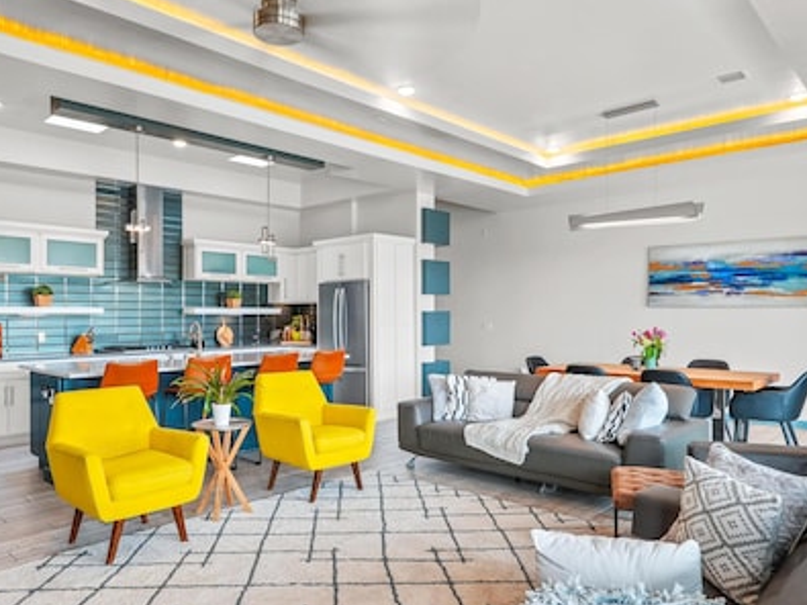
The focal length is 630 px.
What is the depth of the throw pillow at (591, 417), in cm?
431.2
